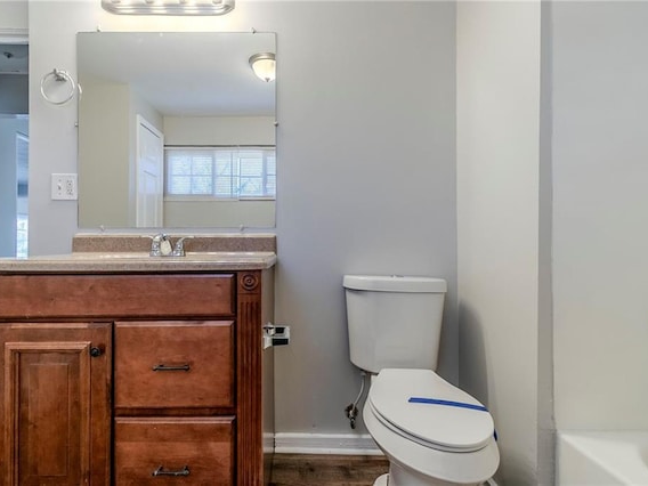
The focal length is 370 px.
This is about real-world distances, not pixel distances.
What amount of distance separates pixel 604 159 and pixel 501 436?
901 mm

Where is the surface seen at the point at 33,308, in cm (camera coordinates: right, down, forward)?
(-81, 18, 101)

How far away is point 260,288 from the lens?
1055 mm

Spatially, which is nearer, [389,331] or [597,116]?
[597,116]

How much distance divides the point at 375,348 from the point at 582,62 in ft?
3.55

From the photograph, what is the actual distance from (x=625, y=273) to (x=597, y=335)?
19 centimetres

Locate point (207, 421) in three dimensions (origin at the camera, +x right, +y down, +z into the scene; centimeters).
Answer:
(-33, 50, 103)

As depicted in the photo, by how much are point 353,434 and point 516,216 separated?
108 cm

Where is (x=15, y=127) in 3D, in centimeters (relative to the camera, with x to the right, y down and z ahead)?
(-265, -99, 309)

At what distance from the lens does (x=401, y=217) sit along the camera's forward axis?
1.57 m

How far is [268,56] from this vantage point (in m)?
1.56

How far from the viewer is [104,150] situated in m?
1.55

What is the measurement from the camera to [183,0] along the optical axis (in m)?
1.50

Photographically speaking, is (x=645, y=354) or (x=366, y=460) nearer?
(x=645, y=354)

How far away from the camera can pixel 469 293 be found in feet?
4.87

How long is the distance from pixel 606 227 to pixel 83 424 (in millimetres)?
1541

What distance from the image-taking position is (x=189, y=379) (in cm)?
103

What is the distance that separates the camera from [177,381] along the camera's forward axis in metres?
1.03

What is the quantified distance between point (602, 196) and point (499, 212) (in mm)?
272

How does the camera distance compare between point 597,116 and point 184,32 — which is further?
point 184,32

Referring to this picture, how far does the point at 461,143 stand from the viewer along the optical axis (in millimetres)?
1549
